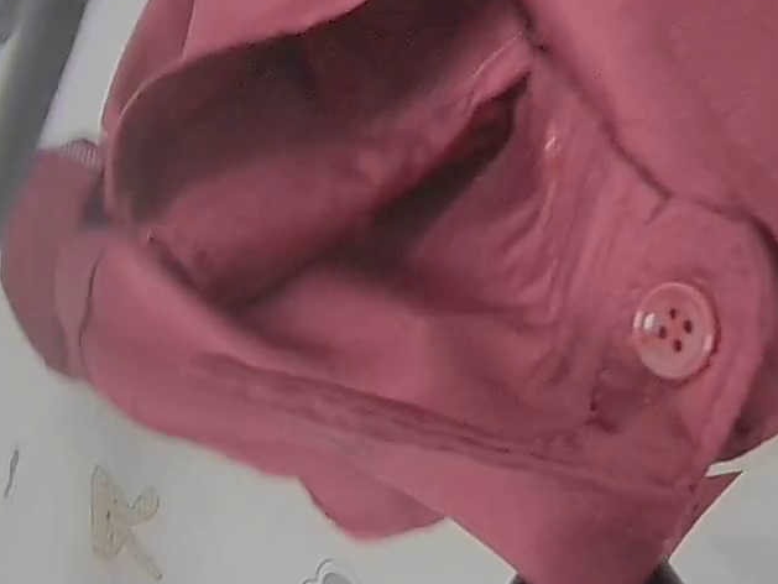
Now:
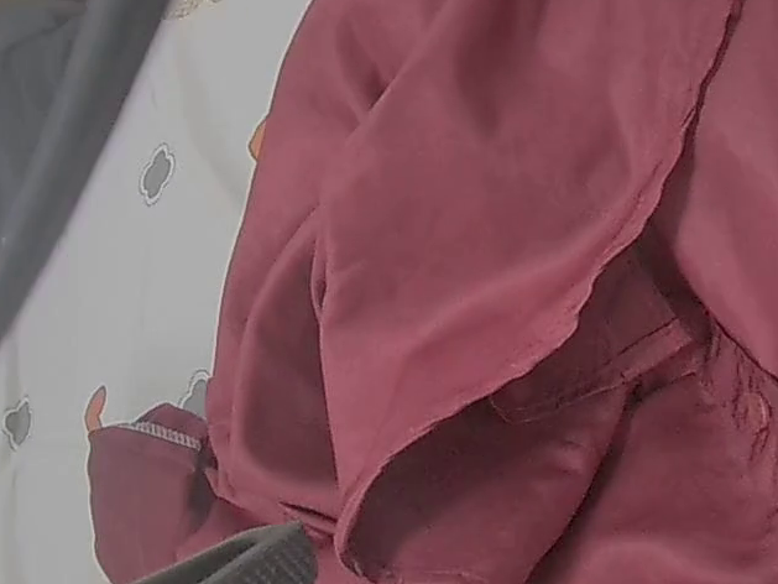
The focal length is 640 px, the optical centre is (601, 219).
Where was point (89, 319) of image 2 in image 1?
[75, 109]
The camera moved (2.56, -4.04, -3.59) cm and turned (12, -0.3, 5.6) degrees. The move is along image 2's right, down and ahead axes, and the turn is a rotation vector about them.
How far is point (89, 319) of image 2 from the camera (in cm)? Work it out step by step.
Match in image 1: (75, 109)
Lens distortion: too large to triangulate
Depth ≈ 41.7 cm
